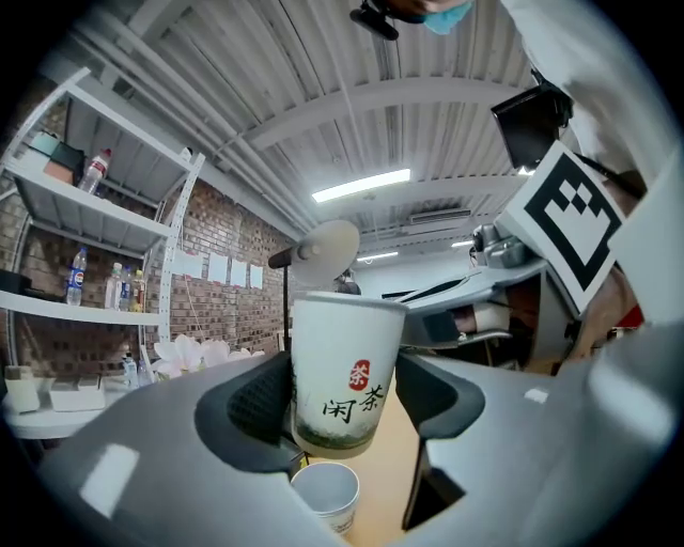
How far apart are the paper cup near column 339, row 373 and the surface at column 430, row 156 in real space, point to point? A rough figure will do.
About 110 in

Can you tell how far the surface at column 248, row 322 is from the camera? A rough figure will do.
About 65 in

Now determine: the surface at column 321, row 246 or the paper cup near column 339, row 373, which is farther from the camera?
The surface at column 321, row 246

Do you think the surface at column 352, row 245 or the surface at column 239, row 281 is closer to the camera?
The surface at column 352, row 245

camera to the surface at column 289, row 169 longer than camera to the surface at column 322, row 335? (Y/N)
Y

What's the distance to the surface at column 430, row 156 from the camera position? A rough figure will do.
About 73 in

